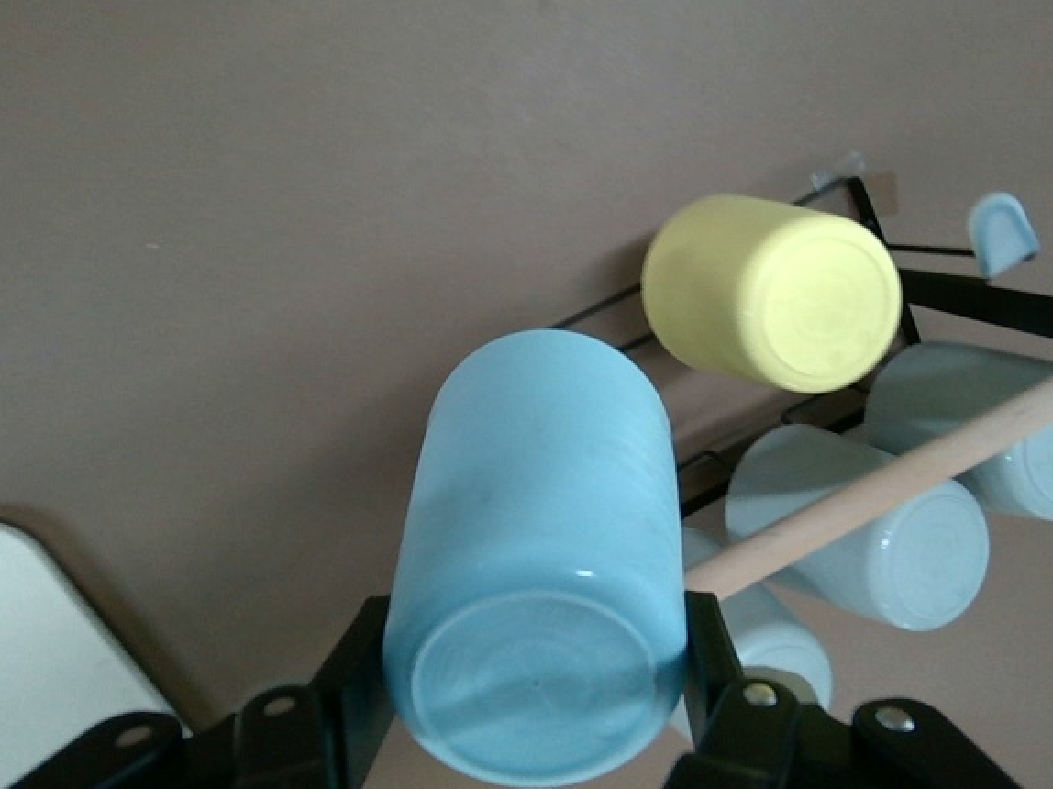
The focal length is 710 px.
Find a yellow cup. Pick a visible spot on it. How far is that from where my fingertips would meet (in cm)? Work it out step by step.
Where the fingertips would meet: pixel (542, 625), depth ≈ 16.4 cm
Yellow cup: pixel (776, 292), depth ≈ 22.1 cm
Ahead = object depth - fingertip depth = 22.1 - 16.4 = 5.7 cm
Right of the fingertips ≈ 6.9 cm
Down from the fingertips ≈ -8.2 cm
Distance = √(ahead² + right² + down²) = √(5.7² + 6.9² + (-8.2)²) = 12.1 cm
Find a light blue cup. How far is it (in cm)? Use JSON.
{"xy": [534, 496], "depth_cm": 13.9}
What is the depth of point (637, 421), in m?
0.17
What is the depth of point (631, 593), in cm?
12.8
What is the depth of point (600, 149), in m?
0.36
